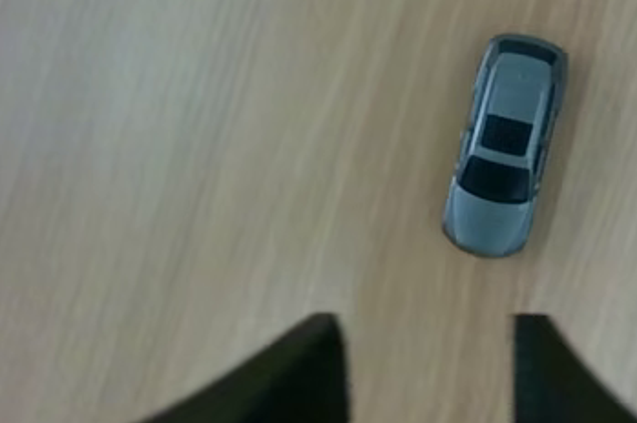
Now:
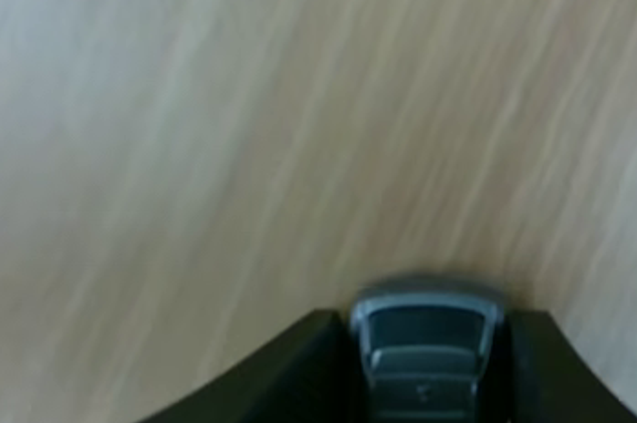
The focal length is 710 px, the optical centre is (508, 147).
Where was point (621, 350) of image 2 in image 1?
[623, 100]
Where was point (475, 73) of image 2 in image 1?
out of view
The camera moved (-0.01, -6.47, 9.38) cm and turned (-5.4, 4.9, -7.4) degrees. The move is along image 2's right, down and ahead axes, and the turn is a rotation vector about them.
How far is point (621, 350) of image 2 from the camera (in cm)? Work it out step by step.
Match in image 1: (623, 100)
Lens distortion: small
Corrected for the turn = (623, 100) rotated by (5.4, -4.9, 7.4) degrees = (572, 45)
Disparity in y = 45 - 350 = -305 px
Pixels from centre = 45 - 147 = -102 px
Depth = (focal length × move down - pixels from centre × move ahead) / disparity = (710 × (-6.47) - (-102) × 9.38) / (-305) = (-4593.7 - (-956.76)) / (-305) = -3636.94 / (-305) = 11.9 cm
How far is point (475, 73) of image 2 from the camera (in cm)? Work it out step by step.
Match in image 1: out of view, so can't triangulate
Depth by eye ≈ 10.9 cm
